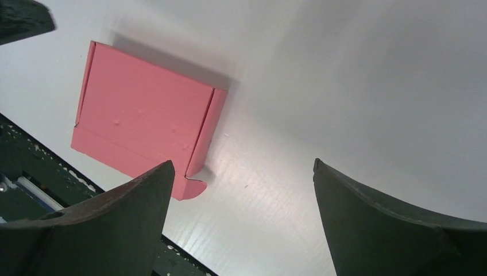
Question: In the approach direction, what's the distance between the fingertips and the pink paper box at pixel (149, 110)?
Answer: Still 2.8 inches.

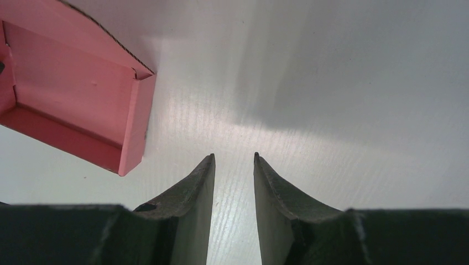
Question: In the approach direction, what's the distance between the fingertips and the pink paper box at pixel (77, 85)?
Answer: Still 2.5 inches.

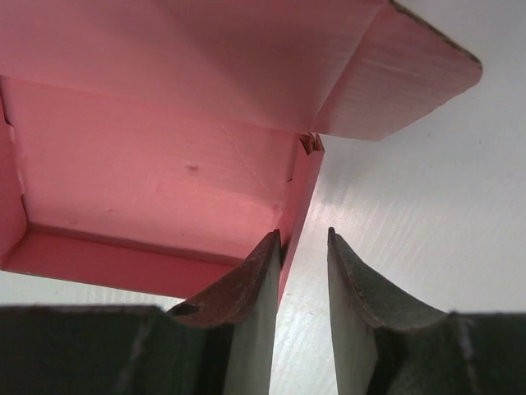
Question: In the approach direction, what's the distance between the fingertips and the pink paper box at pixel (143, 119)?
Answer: Still 1.2 inches.

